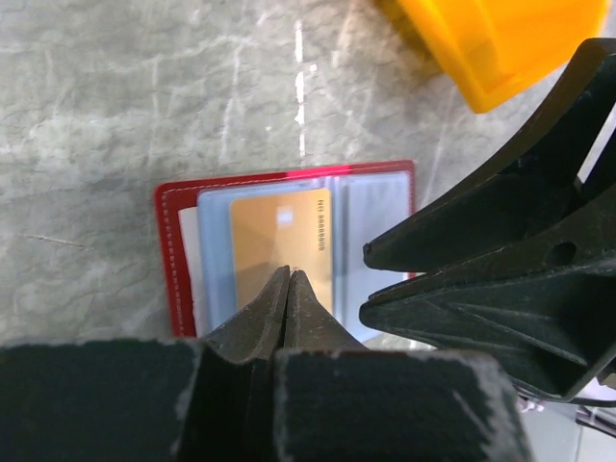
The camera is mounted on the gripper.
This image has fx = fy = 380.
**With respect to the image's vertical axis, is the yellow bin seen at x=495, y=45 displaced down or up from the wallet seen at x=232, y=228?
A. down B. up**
B

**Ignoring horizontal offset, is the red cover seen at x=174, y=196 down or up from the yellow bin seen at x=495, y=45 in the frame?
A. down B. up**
A

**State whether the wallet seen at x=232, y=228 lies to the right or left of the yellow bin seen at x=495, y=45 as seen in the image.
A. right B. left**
B

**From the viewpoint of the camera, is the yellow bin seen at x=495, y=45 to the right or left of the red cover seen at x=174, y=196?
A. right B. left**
A

